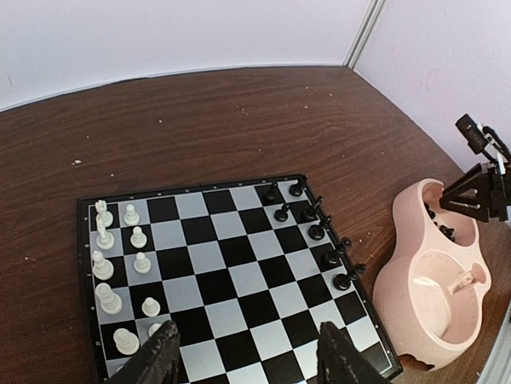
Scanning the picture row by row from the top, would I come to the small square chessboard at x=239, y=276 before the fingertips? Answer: yes
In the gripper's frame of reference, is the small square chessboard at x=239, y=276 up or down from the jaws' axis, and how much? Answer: 10.1 cm down
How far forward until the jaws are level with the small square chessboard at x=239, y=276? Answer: 14.5 cm
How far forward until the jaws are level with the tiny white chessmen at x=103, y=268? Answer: 11.2 cm
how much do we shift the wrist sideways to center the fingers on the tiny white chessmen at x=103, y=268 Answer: 12.9 cm to the left
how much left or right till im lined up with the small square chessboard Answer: 0.9 cm to the left
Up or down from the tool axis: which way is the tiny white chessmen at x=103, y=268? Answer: down
